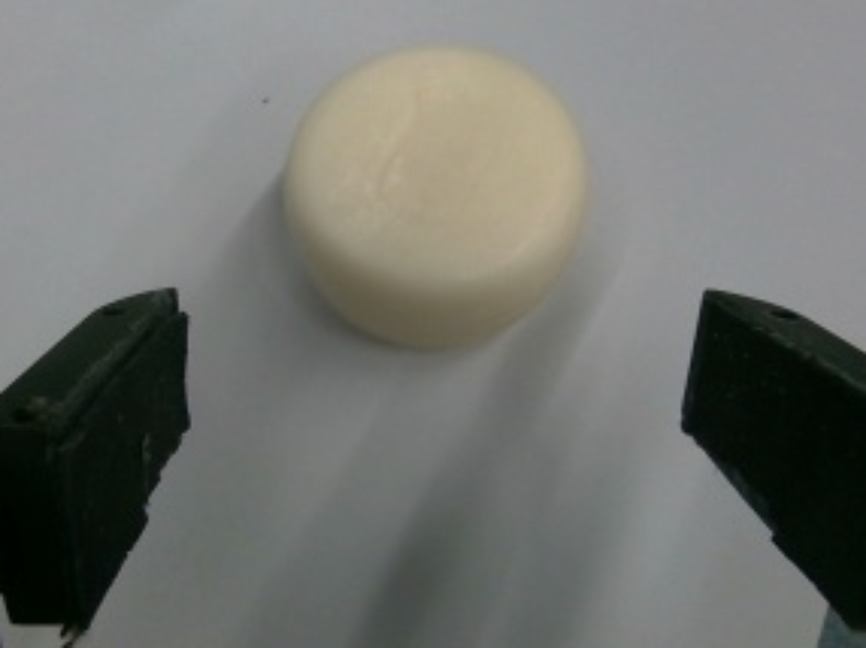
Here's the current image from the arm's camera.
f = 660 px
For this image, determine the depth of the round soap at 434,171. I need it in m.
0.134
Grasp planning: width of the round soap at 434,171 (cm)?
6.1
